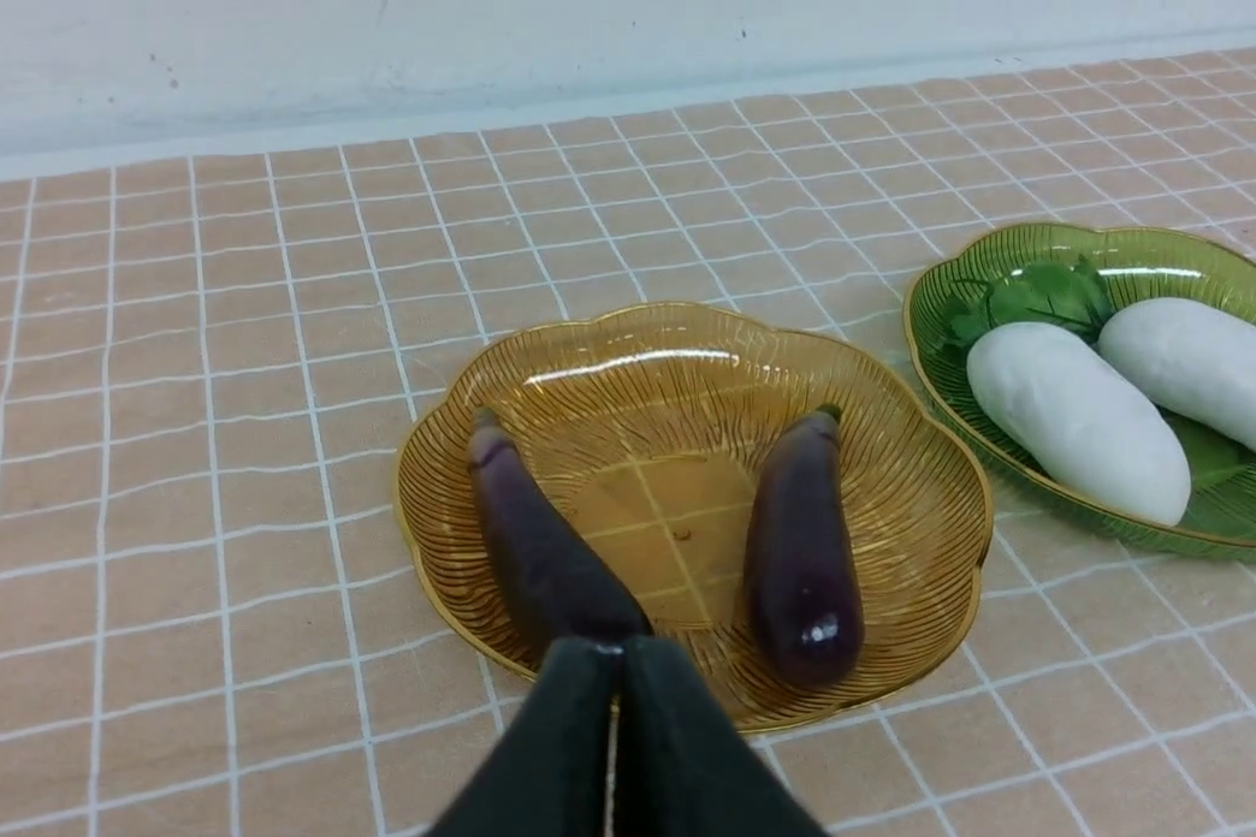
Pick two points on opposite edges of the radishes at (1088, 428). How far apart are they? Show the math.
True size ≈ 12.5 cm
Edges: (984, 336), (1184, 513)
Size in pixels = √((1184 − 984)² + (513 − 336)²) = 267 px
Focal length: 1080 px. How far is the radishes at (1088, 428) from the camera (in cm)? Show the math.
Depth = focal length × true size / size in pixels = 1080 × 12.5 / 267 = 50.6 cm
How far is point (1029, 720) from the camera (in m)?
0.42
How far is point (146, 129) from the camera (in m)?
0.73
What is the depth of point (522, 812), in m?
0.08
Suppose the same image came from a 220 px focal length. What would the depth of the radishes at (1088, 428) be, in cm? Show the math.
Depth = focal length × true size / size in pixels = 220 × 12.5 / 267 = 10.3 cm
